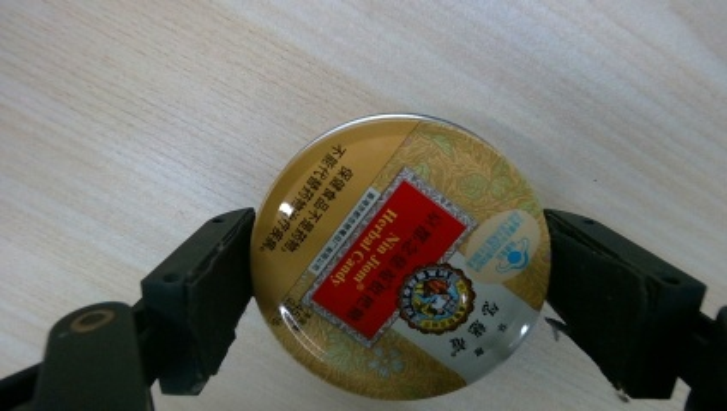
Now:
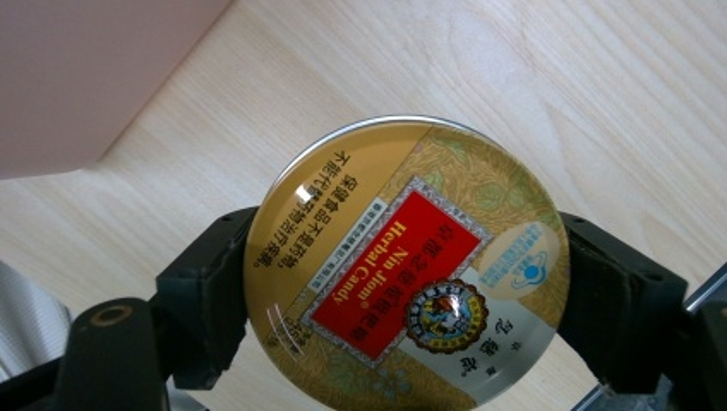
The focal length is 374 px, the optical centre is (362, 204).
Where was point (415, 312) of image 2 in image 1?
moved
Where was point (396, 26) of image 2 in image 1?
out of view
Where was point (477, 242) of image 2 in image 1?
moved
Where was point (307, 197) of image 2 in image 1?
moved
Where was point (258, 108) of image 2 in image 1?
[44, 51]
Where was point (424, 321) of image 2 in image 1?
moved
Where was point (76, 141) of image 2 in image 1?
out of view
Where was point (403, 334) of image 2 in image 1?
moved
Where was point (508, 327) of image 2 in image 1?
moved
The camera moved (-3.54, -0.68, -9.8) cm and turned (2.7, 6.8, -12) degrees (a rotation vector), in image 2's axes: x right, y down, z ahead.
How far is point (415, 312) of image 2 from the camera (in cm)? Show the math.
Same point in image 1: it moved, so can't triangulate
Depth ≈ 7.0 cm
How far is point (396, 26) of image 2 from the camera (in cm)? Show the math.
Same point in image 1: out of view, so can't triangulate
Depth ≈ 18.8 cm
